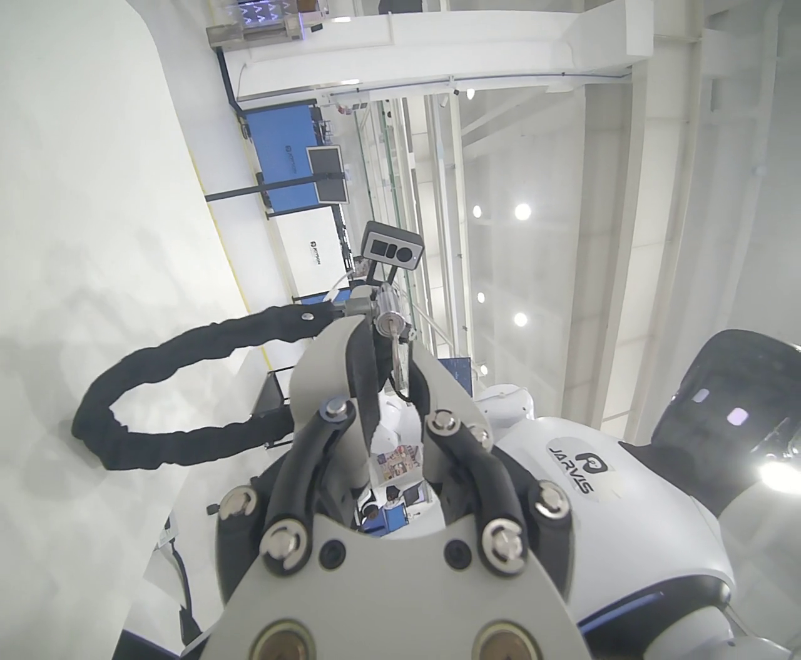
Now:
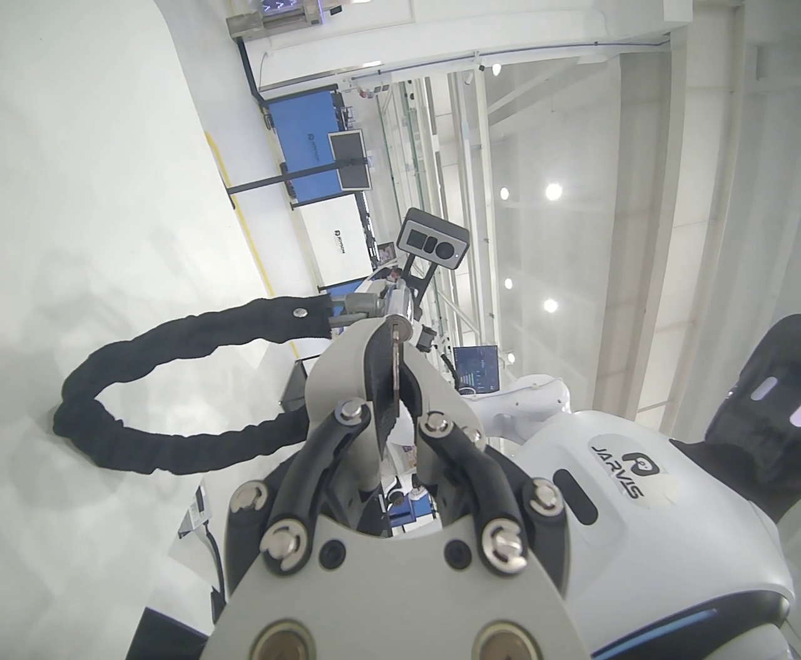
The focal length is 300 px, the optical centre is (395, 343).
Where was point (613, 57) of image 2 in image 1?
[579, 87]
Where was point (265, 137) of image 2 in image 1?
[242, 146]
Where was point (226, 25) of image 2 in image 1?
[205, 34]
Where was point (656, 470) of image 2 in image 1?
[604, 468]
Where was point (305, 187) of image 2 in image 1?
[281, 198]
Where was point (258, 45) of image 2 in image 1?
[237, 56]
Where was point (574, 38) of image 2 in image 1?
[543, 68]
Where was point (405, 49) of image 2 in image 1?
[384, 70]
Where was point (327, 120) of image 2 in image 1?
[305, 133]
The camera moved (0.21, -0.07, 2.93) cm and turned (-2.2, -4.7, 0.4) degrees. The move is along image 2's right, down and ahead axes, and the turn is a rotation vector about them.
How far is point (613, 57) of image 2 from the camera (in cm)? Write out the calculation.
Same point in image 1: (579, 87)
Lens distortion: too large to triangulate
Depth ≈ 311.1 cm
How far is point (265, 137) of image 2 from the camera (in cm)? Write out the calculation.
Same point in image 1: (242, 146)
Lens distortion: too large to triangulate
Depth ≈ 343.8 cm
